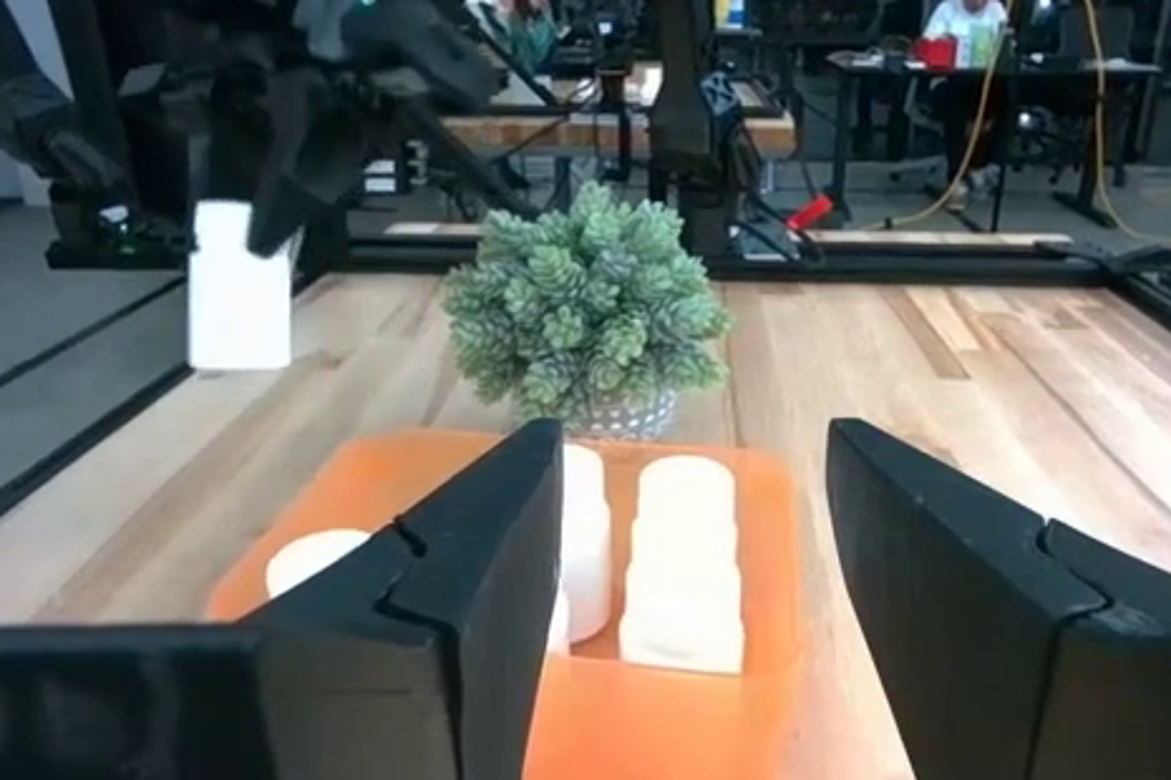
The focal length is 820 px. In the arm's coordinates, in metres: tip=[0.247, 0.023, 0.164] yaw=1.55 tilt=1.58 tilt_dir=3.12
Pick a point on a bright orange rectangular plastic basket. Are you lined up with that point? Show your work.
Bright orange rectangular plastic basket: at (630, 720)
Spot straight below the gripper: below the picture
Offset right in the picture ≈ -0.017 m
Offset up in the picture ≈ 0.086 m
Picture right, in the arm's axes = (cos(yaw), sin(yaw)) = (cos(1.55), sin(1.55)) = (0.021, 1.000)
Picture up, in the arm's axes = (-sin(yaw), cos(yaw)) = (-1.000, 0.021)
Move = offset right · picture right + offset up · picture up = -0.017 · (0.021, 1.000) + 0.086 · (-1.000, 0.021) = (-0.086, -0.015) m
Target = tip + move = (0.247, 0.023) + (-0.086, -0.015) = (0.161, 0.008) m
Length of the move = √((-0.086)² + (-0.015)²) = 0.087 m
Lined up (within 0.02 m)? 0.087 ≥ 0.02, so no
